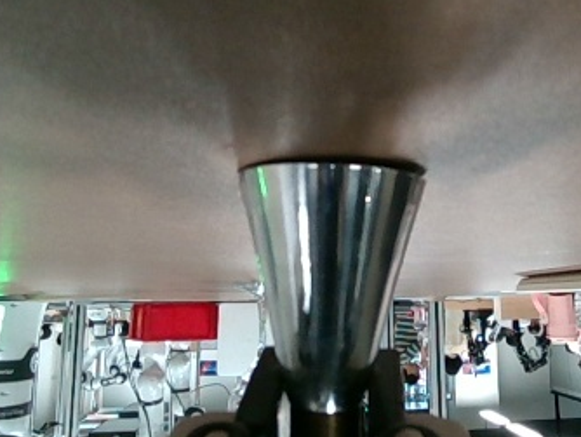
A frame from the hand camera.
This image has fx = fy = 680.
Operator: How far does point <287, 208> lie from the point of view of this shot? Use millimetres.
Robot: The camera is 127 mm from point <287, 208>.
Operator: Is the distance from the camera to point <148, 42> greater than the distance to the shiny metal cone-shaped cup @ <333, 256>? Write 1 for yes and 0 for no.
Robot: 0
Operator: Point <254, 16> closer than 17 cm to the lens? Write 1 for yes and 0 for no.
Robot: 1
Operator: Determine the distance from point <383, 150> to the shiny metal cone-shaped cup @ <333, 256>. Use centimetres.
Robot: I get 2.2 cm.
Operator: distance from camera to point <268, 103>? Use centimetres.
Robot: About 9.7 cm.
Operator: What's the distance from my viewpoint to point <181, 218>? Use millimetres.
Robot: I'd estimate 222 mm.
